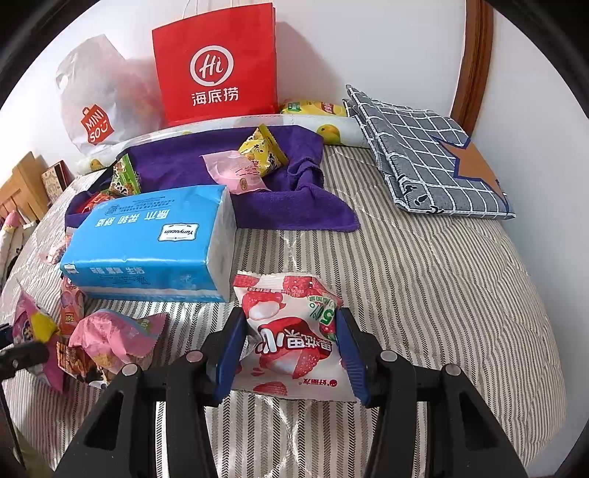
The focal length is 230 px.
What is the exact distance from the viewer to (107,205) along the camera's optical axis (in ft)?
0.522

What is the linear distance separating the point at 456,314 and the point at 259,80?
0.438m

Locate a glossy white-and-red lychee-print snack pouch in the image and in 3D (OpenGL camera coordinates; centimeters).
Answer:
(291, 331), at (0.0, -3.4, -9.9)

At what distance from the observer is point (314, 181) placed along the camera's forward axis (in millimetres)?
230

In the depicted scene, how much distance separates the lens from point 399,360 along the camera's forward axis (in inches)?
2.84

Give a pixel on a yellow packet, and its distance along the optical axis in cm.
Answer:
(263, 151), 24.1 cm

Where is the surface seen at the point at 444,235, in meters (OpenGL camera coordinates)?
(0.183, 0.025, -0.226)

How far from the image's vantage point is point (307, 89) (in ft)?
1.326

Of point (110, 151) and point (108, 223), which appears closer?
point (108, 223)

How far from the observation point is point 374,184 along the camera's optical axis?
0.286m

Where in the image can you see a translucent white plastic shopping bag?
[99, 110]

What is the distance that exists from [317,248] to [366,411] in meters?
0.144

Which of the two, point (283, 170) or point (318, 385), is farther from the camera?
point (283, 170)

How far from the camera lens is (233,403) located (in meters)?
0.120

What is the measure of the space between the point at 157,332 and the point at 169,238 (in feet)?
0.225

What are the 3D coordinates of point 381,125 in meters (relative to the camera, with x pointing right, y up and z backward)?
(0.131, 0.191, -0.271)

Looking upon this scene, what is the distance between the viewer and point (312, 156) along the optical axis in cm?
27.3

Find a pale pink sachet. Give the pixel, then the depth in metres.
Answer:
(236, 173), 0.196 metres

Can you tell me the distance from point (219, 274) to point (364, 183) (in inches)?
9.09

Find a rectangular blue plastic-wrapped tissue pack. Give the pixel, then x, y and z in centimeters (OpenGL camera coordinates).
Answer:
[151, 243], at (-9.3, 0.9, -13.0)

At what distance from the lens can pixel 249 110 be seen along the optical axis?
350mm

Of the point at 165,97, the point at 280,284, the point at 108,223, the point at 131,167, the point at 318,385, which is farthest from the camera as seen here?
the point at 165,97
